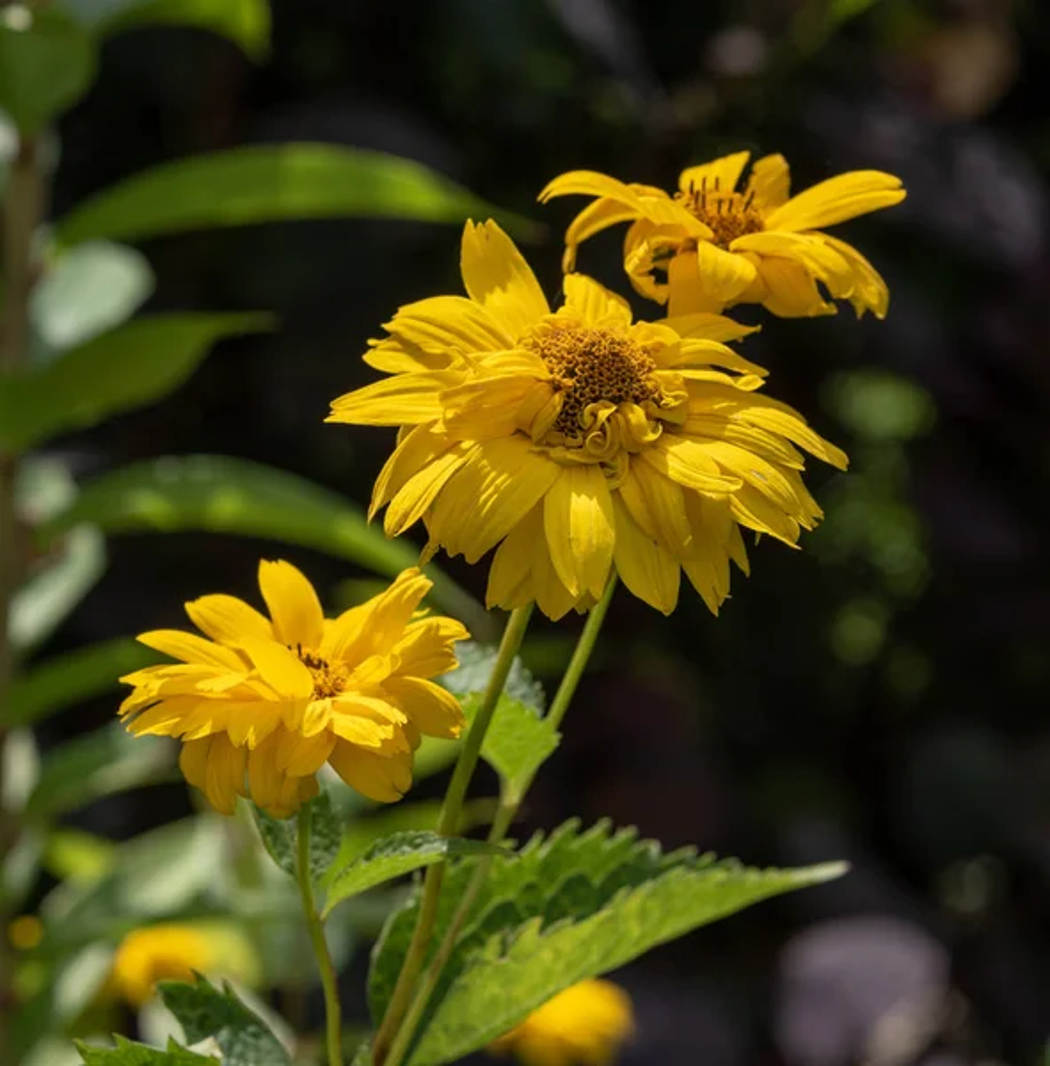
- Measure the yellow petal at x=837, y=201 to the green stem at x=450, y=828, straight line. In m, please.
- 0.105 m
